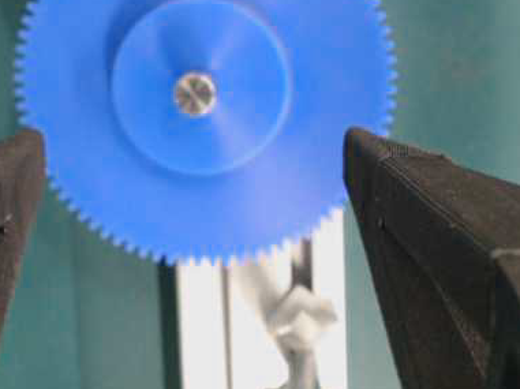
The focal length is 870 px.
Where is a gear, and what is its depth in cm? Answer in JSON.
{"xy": [71, 88], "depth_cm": 27.9}
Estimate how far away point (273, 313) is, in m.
0.310
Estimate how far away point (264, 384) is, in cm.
32.0
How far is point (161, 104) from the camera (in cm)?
26.7
